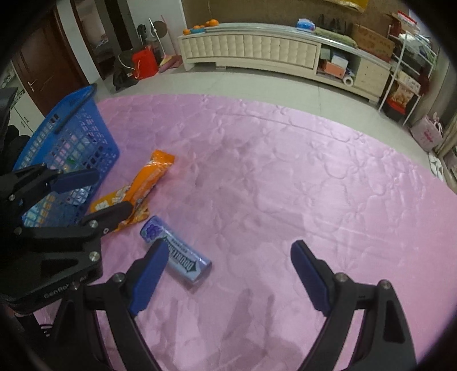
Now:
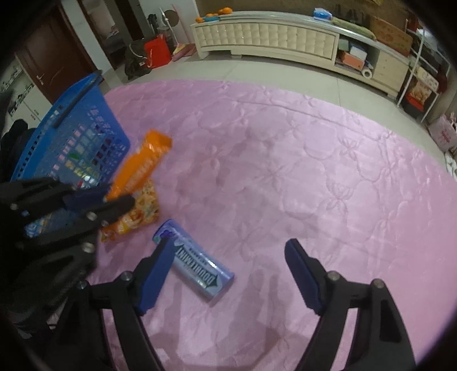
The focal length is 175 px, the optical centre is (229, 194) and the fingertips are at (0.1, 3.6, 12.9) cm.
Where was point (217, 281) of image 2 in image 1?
[196, 267]
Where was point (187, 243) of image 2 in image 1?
[170, 235]
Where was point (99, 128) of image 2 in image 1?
[93, 137]
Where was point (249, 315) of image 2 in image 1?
[228, 300]
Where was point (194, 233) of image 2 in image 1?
[176, 227]
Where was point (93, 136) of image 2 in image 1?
[88, 144]
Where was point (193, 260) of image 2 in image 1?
[175, 249]
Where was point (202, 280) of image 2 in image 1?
[183, 267]
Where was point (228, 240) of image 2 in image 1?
[206, 232]
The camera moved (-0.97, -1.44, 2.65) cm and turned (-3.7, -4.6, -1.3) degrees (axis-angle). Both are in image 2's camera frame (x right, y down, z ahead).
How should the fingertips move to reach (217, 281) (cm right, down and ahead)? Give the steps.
Match in image 1: (196, 267)
Lens distortion: too large to triangulate
Depth ≈ 12.8 cm
Right of the camera ≈ -1.0 cm
Down from the camera ≈ 7.1 cm
Offset = (right, down, depth) - fingertips = (-1.0, 7.1, 12.8) - (0.1, 3.6, 12.9) = (-1.1, 3.5, -0.1) cm
If I closed now, would that point be between the fingertips? no
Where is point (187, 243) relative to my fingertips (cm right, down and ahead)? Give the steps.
Match in image 1: (170, 235)
Lens distortion: small
Corrected for the turn = (170, 235) rotated by (3.7, 4.6, 1.3) degrees = (185, 221)
Parallax in y = 221 - 243 = -22 px
Pixels from centre = 221 - 194 = 27 px
Depth = (focal length · move down - pixels from centre · move ahead) / parallax = (175 · (-1.44) - 27 · 2.65) / (-22) = (-252 - 71.55) / (-22) = -323.55 / (-22) = 14.7 cm
Right of the camera ≈ -3.7 cm
Down from the camera ≈ 4.3 cm
Offset = (right, down, depth) - fingertips = (-3.7, 4.3, 14.7) - (0.1, 3.6, 12.9) = (-3.8, 0.7, 1.8) cm
If I closed now, would that point be between the fingertips? no
